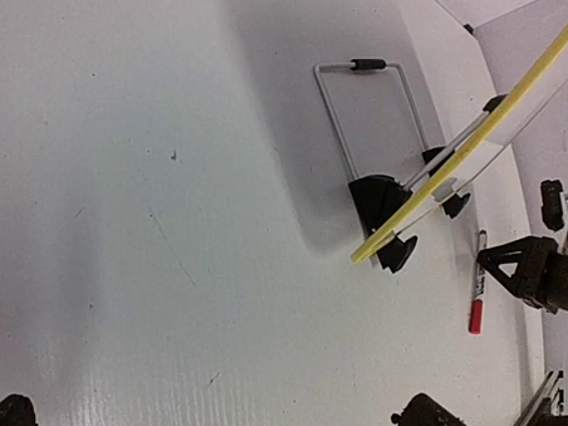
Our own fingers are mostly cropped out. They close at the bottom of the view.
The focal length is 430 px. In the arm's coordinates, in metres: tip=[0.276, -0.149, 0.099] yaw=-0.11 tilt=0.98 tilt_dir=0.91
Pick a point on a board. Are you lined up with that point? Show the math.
Board: at (566, 54)
Going straight down, the gripper lands at: (83, 384)
Error right in the image ≈ 0.135 m
Error up in the image ≈ 0.134 m
Image right, in the arm's axes = (cos(yaw), sin(yaw)) = (cos(-0.11), sin(-0.11)) = (0.994, -0.110)
Image up, in the arm's axes = (-sin(yaw), cos(yaw)) = (0.110, 0.994)
Move = error right × image right + error up × image up = 0.135 × (0.994, -0.110) + 0.134 × (0.110, 0.994) = (0.149, 0.118) m
Goal = tip + move = (0.276, -0.149) + (0.149, 0.118) = (0.425, -0.031) m
Distance to move = √(0.149² + 0.118²) = 0.190 m
Lined up (within 0.02 m)? 0.190 ≥ 0.02, so no
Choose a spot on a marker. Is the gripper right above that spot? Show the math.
Marker: at (476, 312)
Going straight down, the gripper lands at: (83, 384)
Error right in the image ≈ 0.422 m
Error up in the image ≈ 0.040 m
Image right, in the arm's axes = (cos(yaw), sin(yaw)) = (cos(-0.11), sin(-0.11)) = (0.994, -0.110)
Image up, in the arm's axes = (-sin(yaw), cos(yaw)) = (0.110, 0.994)
Move = error right × image right + error up × image up = 0.422 × (0.994, -0.110) + 0.040 × (0.110, 0.994) = (0.424, -0.007) m
Goal = tip + move = (0.276, -0.149) + (0.424, -0.007) = (0.700, -0.156) m
Distance to move = √(0.424² + (-0.007)²) = 0.424 m
Lined up (within 0.02 m)? 0.424 ≥ 0.02, so no
